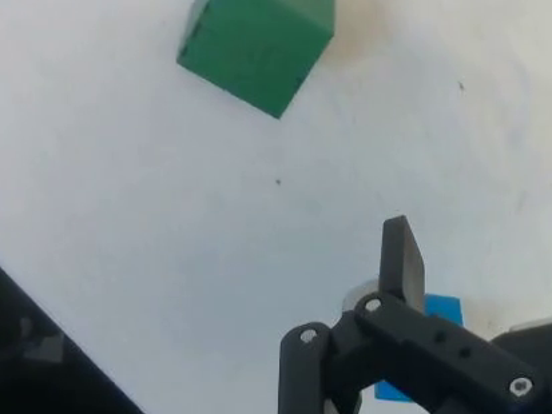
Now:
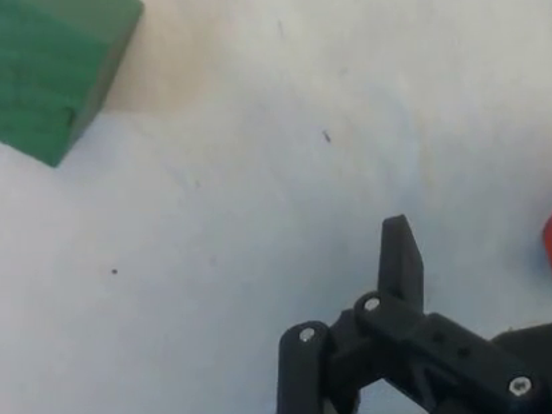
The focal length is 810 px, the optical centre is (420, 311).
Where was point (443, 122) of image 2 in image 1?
out of view
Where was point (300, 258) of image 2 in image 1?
[423, 176]
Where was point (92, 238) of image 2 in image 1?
[265, 156]
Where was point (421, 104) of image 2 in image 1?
[538, 64]
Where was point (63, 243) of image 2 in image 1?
[242, 159]
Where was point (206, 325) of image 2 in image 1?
[342, 224]
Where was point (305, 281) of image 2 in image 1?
[425, 193]
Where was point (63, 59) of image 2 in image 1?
[301, 45]
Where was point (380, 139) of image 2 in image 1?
[501, 89]
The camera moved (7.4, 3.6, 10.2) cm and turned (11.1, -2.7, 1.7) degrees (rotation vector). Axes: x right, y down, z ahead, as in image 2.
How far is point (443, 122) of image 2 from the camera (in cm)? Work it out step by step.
Match in image 1: out of view, so can't triangulate
Depth ≈ 31.8 cm
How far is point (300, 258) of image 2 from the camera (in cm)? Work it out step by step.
Match in image 1: (423, 176)
Lens distortion: small
Corrected for the turn = (423, 176) rotated by (-11.1, 2.7, -1.7) degrees = (459, 334)
Disparity in x = 459 − 300 = 159 px
Pixels from centre = 459 − 420 = 39 px
Depth = (focal length × move right − pixels from centre × move ahead) ÷ disparity = (810 × 7.4 − 39 × 10.2) ÷ 159 = (5994 − 397.8) ÷ 159 = 5596.2 ÷ 159 = 35.2 cm
